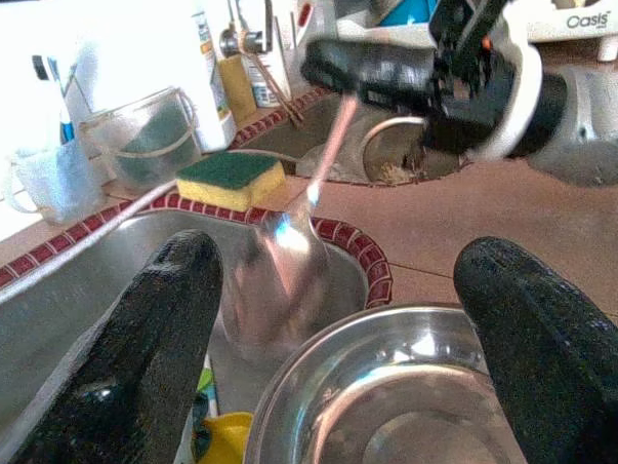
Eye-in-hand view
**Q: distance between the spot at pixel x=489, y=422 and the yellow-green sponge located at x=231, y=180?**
30.3 cm.

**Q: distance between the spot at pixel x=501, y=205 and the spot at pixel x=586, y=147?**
10.7 cm.

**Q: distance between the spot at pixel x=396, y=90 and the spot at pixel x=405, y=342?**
13.1 cm.

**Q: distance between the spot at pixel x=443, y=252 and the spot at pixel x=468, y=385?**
10.9 cm.

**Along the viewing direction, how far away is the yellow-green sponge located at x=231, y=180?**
40.5 cm.

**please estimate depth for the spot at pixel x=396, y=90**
21.5 cm.

